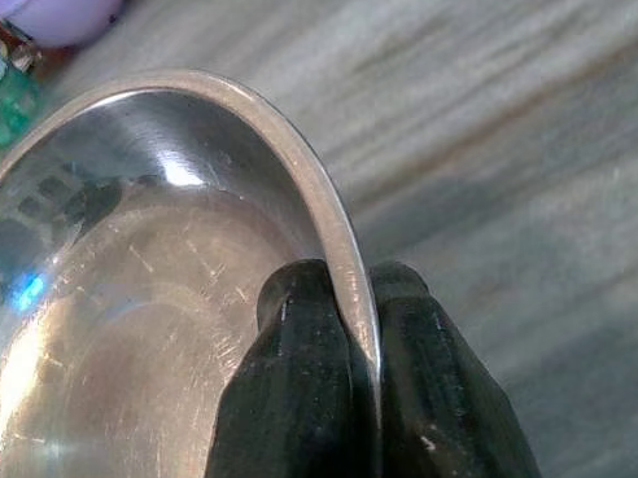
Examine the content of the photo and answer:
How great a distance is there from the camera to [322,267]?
0.277ft

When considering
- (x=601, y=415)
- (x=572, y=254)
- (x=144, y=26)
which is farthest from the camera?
(x=144, y=26)

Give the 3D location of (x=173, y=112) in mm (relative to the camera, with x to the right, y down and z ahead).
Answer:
(-36, -31, 128)

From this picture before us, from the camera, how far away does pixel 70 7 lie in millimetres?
388

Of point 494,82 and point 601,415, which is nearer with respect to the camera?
point 601,415

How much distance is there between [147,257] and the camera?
158 mm

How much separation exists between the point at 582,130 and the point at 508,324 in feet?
0.188

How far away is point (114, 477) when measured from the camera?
0.138 meters

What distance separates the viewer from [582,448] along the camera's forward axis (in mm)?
101

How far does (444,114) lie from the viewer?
16.9 centimetres

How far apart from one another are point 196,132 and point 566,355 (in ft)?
0.327

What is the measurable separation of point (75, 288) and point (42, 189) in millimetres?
33

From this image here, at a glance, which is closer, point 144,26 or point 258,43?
point 258,43

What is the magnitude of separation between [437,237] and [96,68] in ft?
0.987

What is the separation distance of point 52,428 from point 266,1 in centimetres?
22.5

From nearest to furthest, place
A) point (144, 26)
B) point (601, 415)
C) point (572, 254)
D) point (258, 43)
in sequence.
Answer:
point (601, 415) < point (572, 254) < point (258, 43) < point (144, 26)

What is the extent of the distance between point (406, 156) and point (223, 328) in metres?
0.078

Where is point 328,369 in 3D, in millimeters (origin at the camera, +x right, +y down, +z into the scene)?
(1, 16, 64)

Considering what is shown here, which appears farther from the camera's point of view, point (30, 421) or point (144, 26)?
point (144, 26)

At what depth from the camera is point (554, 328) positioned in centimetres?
11.6

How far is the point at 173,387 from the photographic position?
0.446 ft

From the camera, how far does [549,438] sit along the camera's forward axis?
0.344 feet

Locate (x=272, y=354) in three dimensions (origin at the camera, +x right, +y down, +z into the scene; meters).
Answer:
(-0.006, 0.015, 0.066)
